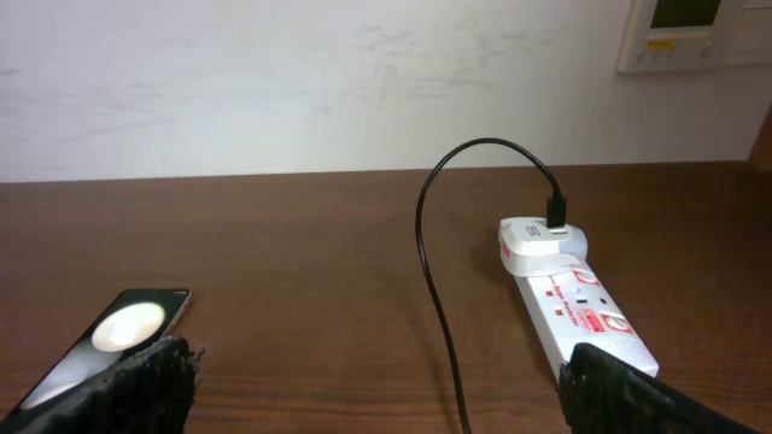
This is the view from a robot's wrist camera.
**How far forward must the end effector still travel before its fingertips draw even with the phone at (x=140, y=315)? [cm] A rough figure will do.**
21cm

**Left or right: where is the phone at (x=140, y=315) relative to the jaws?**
left

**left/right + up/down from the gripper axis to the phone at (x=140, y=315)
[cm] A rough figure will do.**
left: 22cm; down: 15cm

